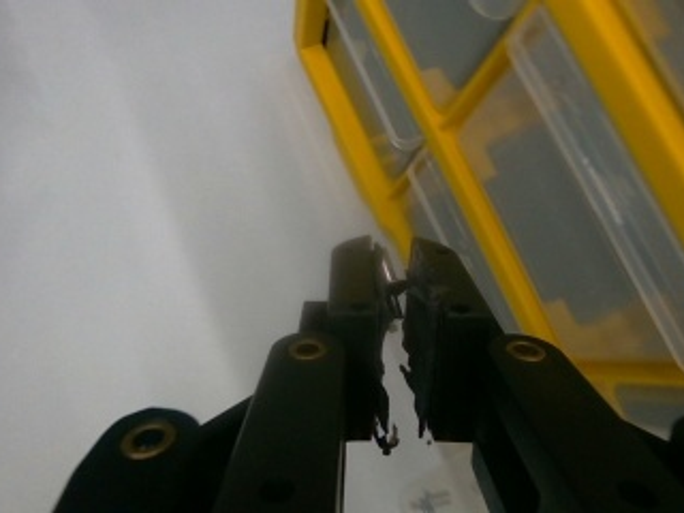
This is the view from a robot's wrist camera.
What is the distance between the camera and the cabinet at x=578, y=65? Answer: 5.1 inches
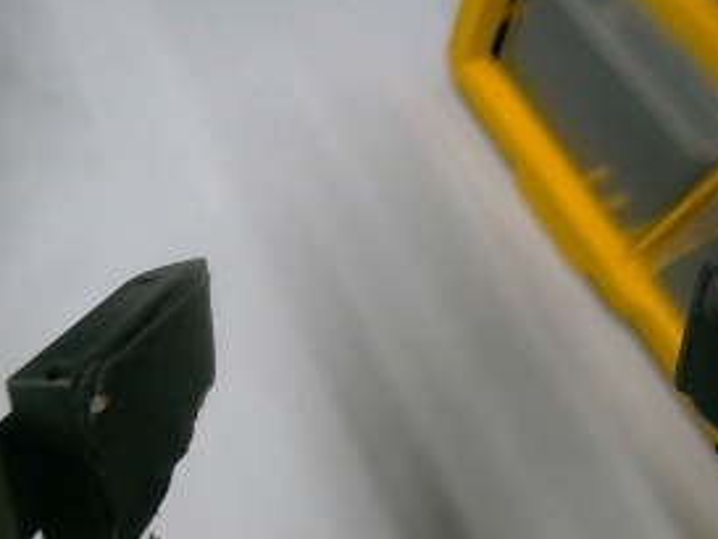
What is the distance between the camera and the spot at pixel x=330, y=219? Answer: 10.1 inches
